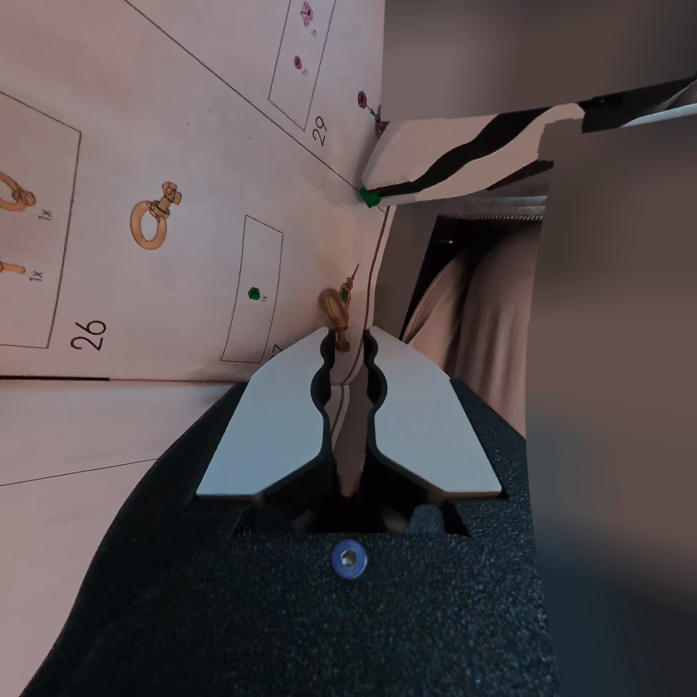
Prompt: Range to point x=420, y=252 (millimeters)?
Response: 204mm

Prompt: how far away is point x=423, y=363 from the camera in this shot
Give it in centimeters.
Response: 10.2cm

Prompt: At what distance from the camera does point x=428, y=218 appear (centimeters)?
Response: 20.0cm

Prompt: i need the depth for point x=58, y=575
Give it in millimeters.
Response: 96mm

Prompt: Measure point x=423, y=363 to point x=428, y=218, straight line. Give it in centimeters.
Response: 13.7cm

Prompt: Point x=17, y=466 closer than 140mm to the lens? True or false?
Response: true

